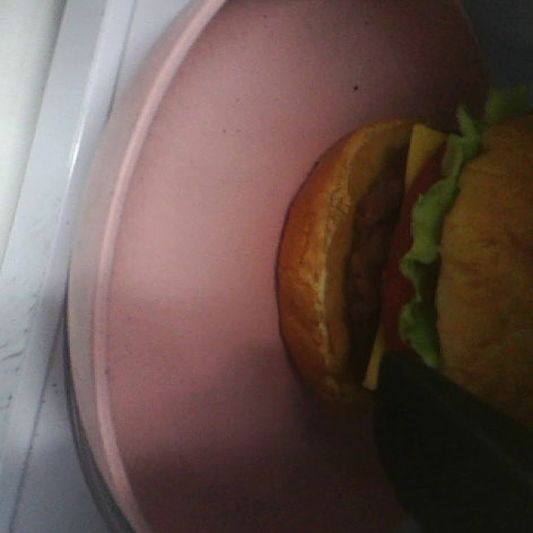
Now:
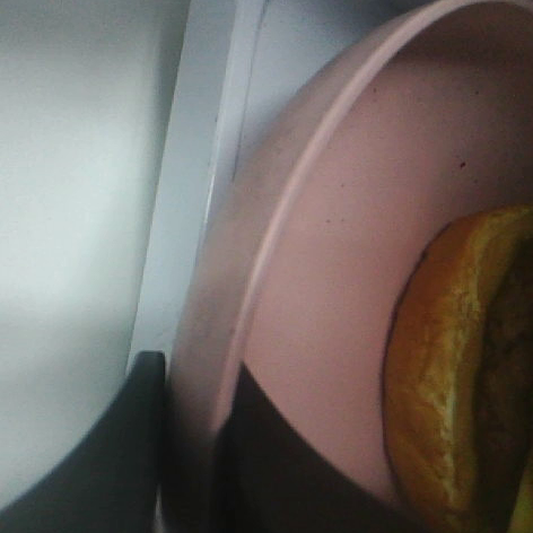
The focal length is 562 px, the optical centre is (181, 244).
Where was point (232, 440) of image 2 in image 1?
on the gripper
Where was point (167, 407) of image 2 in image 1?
on the gripper
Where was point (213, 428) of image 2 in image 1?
on the gripper
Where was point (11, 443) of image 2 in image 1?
out of view
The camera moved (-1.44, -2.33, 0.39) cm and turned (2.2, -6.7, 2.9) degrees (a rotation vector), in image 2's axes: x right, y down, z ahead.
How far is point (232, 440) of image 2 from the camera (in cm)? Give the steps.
Same point in image 1: it moves with the camera, so can't triangulate
Depth by eye: about 8.4 cm
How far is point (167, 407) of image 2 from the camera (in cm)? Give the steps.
Same point in image 1: it moves with the camera, so can't triangulate
Depth by eye: about 10.1 cm
